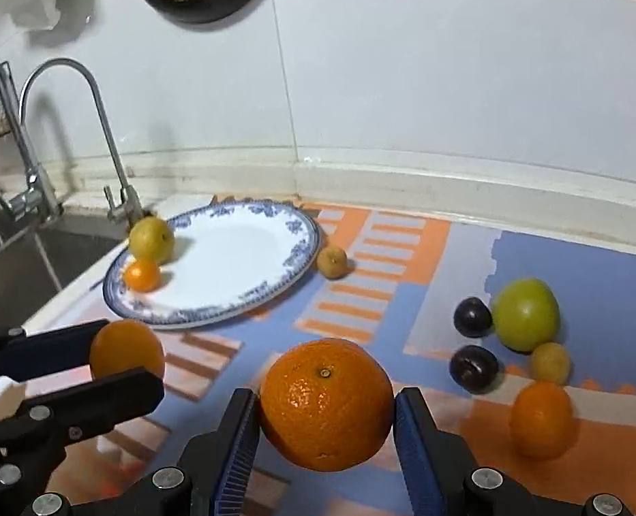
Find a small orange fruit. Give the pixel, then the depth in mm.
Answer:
(141, 273), 367 mm

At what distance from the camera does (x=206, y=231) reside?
461 millimetres

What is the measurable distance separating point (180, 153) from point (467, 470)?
58.5 centimetres

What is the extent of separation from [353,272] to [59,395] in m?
0.276

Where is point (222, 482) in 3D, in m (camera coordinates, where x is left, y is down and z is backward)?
(0.020, 0.045, -0.075)

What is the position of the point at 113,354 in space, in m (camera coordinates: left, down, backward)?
(0.080, 0.037, -0.148)

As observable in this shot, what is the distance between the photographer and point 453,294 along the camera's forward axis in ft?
1.054

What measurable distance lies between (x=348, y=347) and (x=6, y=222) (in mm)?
915

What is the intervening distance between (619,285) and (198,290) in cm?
37.5

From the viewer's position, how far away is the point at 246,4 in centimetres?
40.7

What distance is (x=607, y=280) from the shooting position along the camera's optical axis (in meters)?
0.302

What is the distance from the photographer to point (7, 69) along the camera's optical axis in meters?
0.641

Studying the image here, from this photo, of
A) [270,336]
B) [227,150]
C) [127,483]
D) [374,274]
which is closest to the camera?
[127,483]

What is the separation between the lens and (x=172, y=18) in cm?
45.2

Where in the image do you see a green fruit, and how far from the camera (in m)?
[525,312], 0.239 m

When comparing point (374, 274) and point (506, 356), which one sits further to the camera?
point (374, 274)

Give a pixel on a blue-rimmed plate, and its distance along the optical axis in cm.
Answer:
(251, 287), 35.2 cm

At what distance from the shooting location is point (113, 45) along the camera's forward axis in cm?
51.3

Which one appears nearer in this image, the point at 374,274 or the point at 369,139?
the point at 374,274

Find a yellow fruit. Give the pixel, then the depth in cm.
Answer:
(150, 239), 39.3 cm

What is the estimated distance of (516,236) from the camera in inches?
14.62

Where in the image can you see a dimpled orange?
[324,402]
